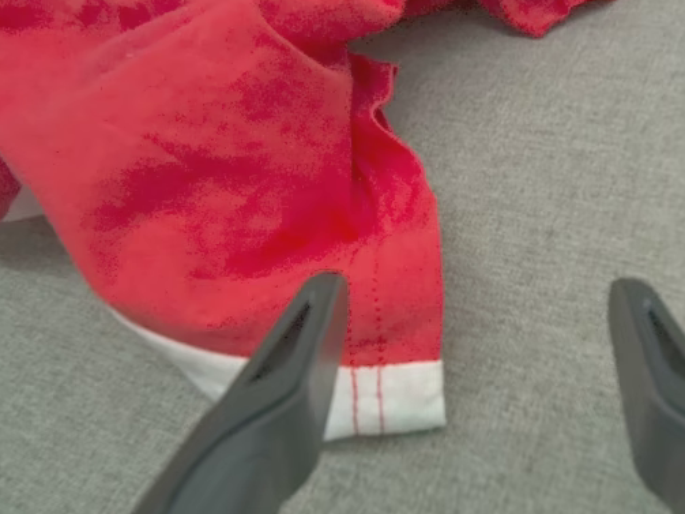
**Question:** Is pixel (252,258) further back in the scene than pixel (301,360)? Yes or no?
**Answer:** Yes.

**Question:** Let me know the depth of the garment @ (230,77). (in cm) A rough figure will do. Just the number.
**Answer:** 15

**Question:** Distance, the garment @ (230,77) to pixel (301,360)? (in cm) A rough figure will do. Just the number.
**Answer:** 8

